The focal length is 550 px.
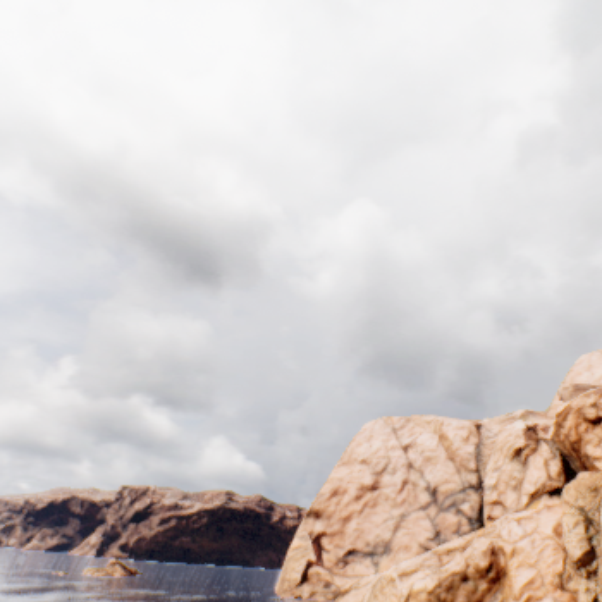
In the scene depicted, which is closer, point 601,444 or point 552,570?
point 552,570

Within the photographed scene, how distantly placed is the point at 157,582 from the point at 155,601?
73.1ft

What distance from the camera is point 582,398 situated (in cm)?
6444

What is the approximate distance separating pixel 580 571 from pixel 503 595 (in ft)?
38.0

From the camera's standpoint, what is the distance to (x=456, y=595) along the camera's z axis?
54.3 m

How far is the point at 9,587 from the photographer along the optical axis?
64.7 meters

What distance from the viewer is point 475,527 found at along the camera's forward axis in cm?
7714

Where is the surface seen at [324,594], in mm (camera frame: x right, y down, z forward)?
(3441, 37573, 72229)

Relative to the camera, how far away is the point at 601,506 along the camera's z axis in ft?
147

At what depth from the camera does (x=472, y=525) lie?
3050 inches

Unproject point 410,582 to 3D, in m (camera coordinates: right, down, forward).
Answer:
(11.78, 29.44, 58.18)

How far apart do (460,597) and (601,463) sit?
2127 cm

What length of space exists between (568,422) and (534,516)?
12.1 meters

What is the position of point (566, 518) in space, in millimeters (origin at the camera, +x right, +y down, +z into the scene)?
(22811, 18521, 45885)

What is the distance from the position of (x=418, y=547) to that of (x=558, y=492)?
23470 millimetres

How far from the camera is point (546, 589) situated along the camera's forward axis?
51302mm

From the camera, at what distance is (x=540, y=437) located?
70.4 meters

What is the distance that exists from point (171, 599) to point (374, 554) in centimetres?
3069

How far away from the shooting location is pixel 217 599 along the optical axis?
215 ft
